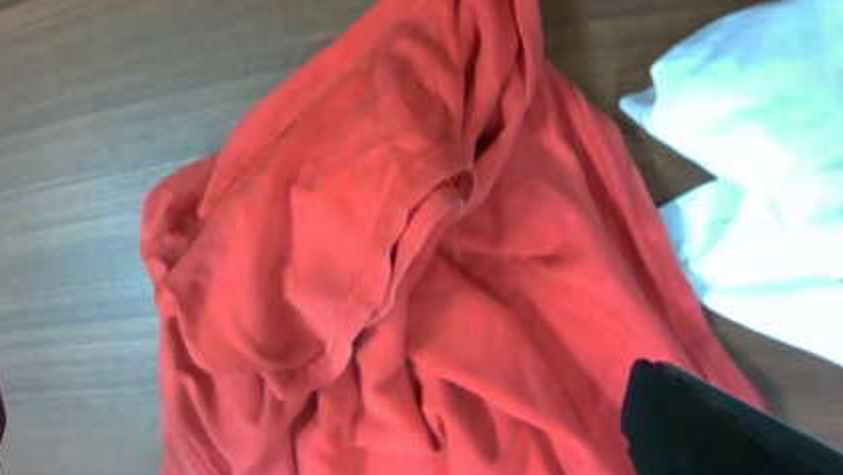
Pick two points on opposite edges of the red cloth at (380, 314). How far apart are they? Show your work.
Actual size ≈ 27.3 cm
Opposite edges: (165, 435), (635, 171)
Size in pixels = √((635 - 165)² + (435 - 171)²) = 539 px
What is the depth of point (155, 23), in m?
0.41
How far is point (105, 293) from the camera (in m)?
0.41
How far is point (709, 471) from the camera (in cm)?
7.7
